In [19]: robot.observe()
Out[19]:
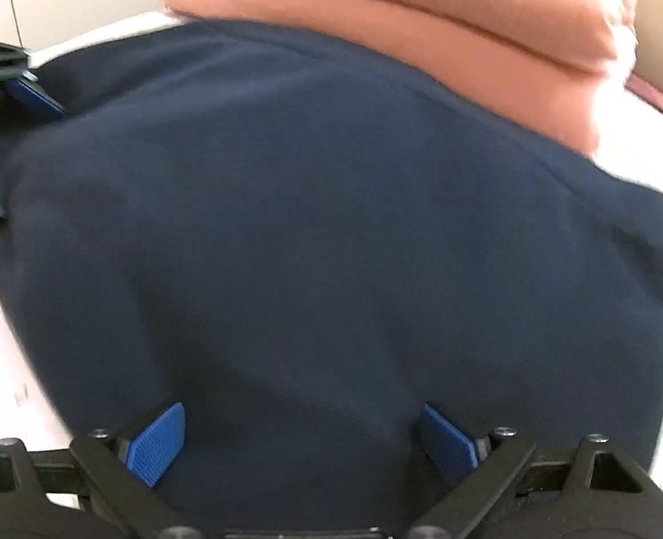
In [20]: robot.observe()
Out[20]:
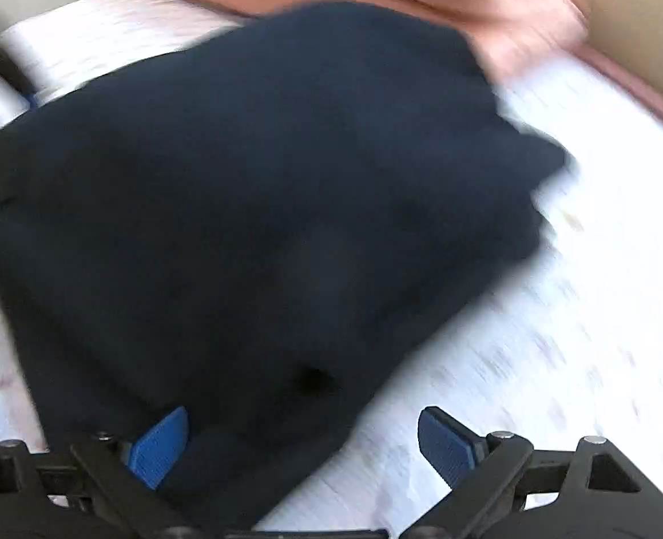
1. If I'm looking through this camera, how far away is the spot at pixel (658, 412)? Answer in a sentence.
The distance between the lens and the spot at pixel (658, 412) is 20.7 centimetres.
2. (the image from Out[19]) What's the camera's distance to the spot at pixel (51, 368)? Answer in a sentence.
From the lens, the spot at pixel (51, 368) is about 16.1 centimetres away.
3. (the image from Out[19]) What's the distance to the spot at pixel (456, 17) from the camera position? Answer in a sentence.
The estimated depth of the spot at pixel (456, 17) from the camera is 30.0 centimetres.
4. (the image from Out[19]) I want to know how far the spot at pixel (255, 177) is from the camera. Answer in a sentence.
Looking through the camera, the spot at pixel (255, 177) is about 23.6 centimetres away.
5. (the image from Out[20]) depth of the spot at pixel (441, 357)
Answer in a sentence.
Looking through the camera, the spot at pixel (441, 357) is about 20.9 centimetres away.
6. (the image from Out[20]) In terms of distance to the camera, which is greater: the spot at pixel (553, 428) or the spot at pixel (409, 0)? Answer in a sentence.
For the spot at pixel (553, 428) versus the spot at pixel (409, 0), the deeper object is the spot at pixel (409, 0).
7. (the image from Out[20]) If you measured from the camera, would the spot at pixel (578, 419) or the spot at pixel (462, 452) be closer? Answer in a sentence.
Measured from the camera, the closer of the spot at pixel (578, 419) and the spot at pixel (462, 452) is the spot at pixel (462, 452).
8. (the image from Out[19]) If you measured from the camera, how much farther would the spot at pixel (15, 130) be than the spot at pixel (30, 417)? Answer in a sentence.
Taking the spot at pixel (30, 417) as the reference, the spot at pixel (15, 130) is farther away by 13.3 centimetres.
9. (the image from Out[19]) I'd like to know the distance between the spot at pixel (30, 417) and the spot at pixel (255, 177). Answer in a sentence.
The vector from the spot at pixel (30, 417) to the spot at pixel (255, 177) has a length of 17.9 centimetres.
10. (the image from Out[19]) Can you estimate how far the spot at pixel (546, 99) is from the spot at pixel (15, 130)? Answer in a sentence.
The distance from the spot at pixel (15, 130) to the spot at pixel (546, 99) is 45.6 centimetres.
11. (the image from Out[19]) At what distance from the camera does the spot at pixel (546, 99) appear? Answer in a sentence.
Looking through the camera, the spot at pixel (546, 99) is about 28.6 centimetres away.
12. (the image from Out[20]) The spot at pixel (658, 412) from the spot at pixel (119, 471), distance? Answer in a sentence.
Measured in 3D, the distance from the spot at pixel (658, 412) to the spot at pixel (119, 471) is 29.9 centimetres.
